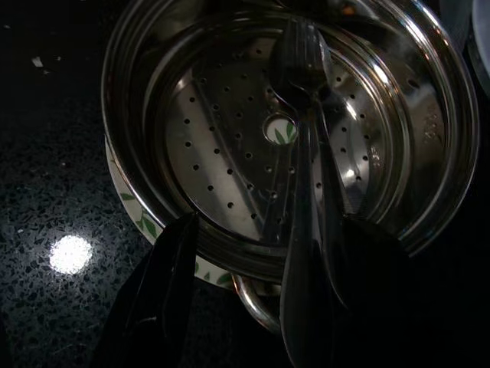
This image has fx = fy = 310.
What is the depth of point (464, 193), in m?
0.15
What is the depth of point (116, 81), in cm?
14.7
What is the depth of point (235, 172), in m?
0.19
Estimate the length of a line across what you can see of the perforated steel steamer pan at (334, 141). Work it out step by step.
True span ≈ 18.5 cm
Opposite edges: (109, 141), (478, 141)
Span in the image = 478 − 109 = 369 px
